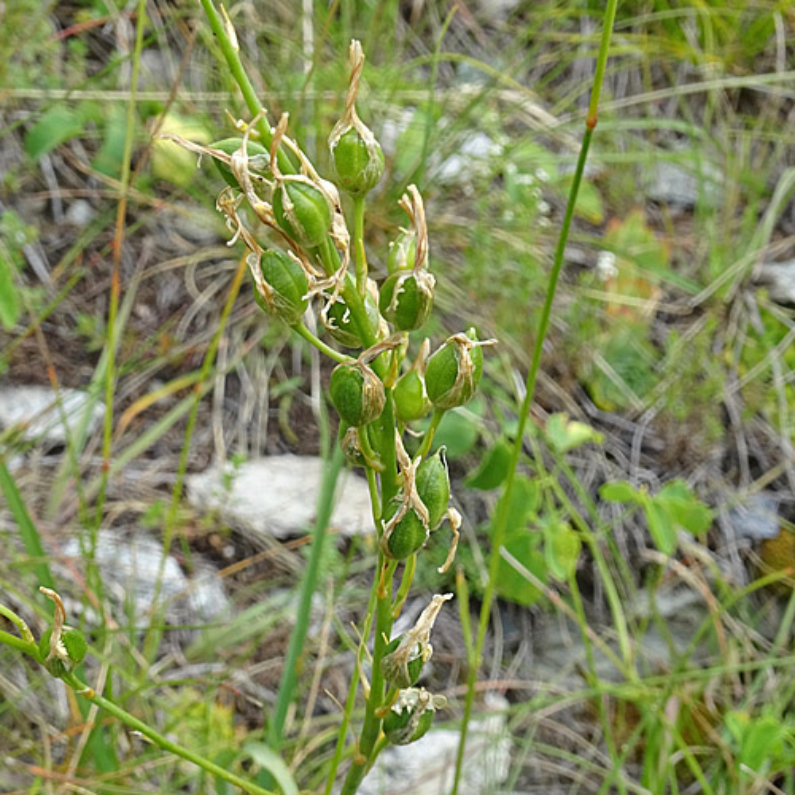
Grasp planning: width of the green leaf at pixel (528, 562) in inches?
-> 0.3 inches.
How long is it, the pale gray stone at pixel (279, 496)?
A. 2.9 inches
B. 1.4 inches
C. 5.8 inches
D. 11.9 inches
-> B. 1.4 inches
